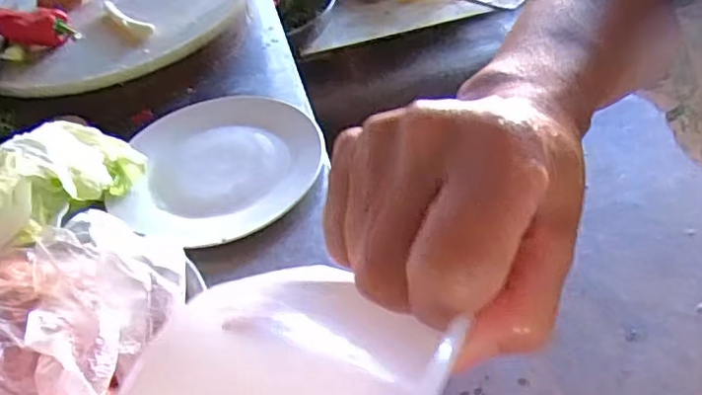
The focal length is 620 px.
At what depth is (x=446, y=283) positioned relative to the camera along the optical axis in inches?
5.94

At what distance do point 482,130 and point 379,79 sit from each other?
225.9cm

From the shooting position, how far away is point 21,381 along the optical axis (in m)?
0.445

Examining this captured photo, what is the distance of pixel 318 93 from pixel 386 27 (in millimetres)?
348

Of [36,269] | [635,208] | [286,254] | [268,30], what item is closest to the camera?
[36,269]

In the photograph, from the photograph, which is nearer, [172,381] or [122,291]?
[172,381]

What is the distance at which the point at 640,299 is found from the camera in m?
1.505

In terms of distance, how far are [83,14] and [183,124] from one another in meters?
0.333

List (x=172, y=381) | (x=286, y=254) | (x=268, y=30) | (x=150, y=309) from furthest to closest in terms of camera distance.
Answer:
1. (x=268, y=30)
2. (x=286, y=254)
3. (x=150, y=309)
4. (x=172, y=381)

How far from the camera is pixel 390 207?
17.8 centimetres

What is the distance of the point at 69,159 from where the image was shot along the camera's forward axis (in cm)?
59.5

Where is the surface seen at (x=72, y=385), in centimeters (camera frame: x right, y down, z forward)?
(-15.9, 10.8, 35.5)

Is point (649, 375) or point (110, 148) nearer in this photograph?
point (110, 148)

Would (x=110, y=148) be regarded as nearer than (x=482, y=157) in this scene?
No

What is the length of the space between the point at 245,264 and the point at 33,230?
19.6 cm

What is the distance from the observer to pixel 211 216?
2.165 feet

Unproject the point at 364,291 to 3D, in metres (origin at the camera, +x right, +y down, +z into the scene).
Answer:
(0.004, 0.027, 0.180)

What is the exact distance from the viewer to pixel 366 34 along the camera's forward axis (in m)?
2.244

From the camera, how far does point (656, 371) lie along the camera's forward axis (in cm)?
134.4

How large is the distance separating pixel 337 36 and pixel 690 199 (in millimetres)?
1247

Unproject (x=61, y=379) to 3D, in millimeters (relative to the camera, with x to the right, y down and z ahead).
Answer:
(-169, 106, 361)

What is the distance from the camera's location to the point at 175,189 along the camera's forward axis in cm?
69.2

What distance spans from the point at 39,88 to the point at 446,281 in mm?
765
